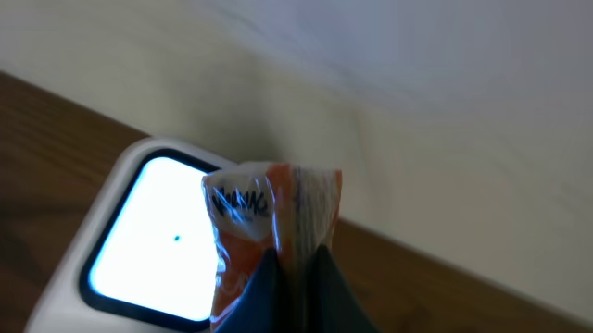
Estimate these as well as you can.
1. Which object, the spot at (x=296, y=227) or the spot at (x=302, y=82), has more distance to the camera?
spot at (x=302, y=82)
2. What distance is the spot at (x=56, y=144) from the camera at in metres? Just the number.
0.229
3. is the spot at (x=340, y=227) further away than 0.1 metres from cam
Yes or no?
yes
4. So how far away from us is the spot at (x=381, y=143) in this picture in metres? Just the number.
0.243
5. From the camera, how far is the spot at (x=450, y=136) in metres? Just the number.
0.229
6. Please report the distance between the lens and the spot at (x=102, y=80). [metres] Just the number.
0.234
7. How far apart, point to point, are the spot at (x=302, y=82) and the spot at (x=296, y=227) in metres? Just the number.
0.147
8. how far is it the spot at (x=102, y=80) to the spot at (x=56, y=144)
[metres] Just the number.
0.061
